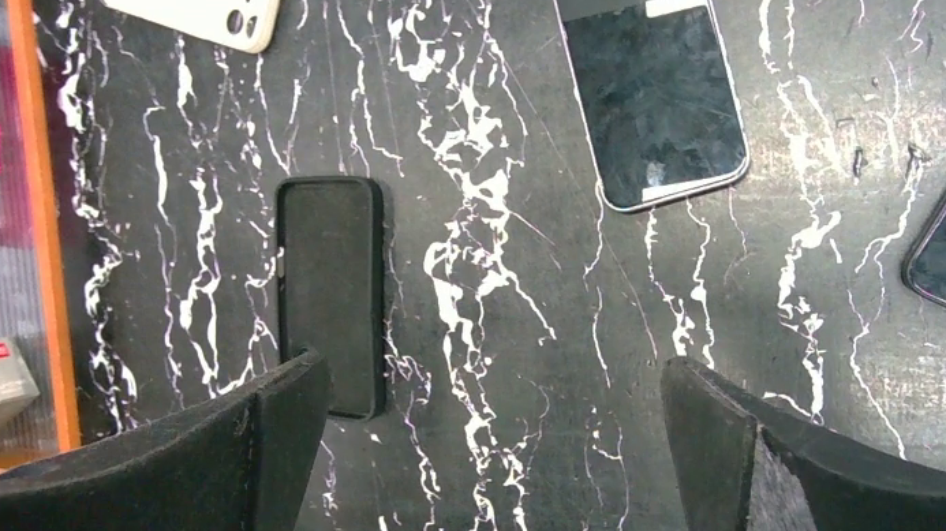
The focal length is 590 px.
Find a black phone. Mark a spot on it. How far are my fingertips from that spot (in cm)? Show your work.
Where the fingertips would meet: pixel (492, 369), depth: about 14.9 cm
Black phone: pixel (332, 306), depth: about 37.7 cm
Ahead = object depth - fingertip depth = 37.7 - 14.9 = 22.8 cm
Right of the fingertips: about -11.4 cm
Down from the fingertips: about -1.3 cm
Distance = sqrt(ahead^2 + right^2 + down^2) = sqrt(22.8^2 + (-11.4)^2 + (-1.3)^2) = 25.5 cm
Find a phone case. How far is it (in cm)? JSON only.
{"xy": [215, 3], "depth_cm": 38.4}
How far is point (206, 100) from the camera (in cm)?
39.9
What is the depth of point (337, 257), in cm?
37.1
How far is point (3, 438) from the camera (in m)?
0.499
